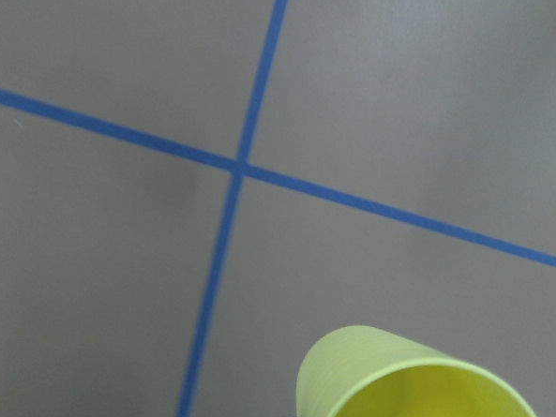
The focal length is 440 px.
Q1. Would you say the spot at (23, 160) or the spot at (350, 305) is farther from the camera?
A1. spot at (350, 305)

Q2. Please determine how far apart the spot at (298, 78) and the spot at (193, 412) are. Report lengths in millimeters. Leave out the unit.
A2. 275

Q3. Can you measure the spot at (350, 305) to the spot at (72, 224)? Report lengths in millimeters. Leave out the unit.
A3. 228

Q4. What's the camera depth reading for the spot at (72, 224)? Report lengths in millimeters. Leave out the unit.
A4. 305

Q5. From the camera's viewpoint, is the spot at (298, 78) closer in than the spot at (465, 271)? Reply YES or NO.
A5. YES

